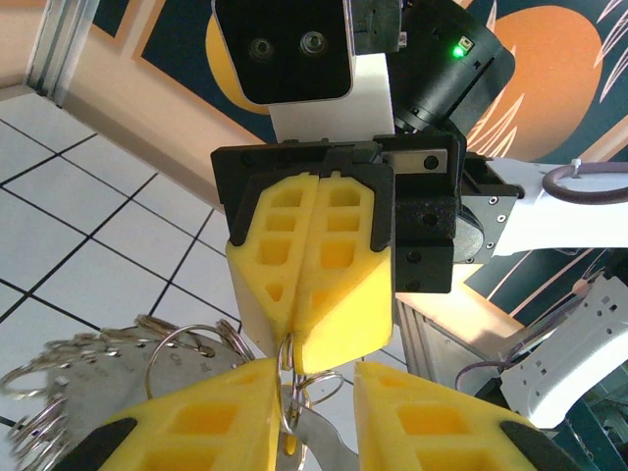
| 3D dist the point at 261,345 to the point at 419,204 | 9 cm |
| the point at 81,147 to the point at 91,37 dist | 19 cm |
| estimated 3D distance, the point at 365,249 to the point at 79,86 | 68 cm |
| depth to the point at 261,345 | 11 cm |
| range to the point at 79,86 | 62 cm |
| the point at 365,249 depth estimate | 11 cm |
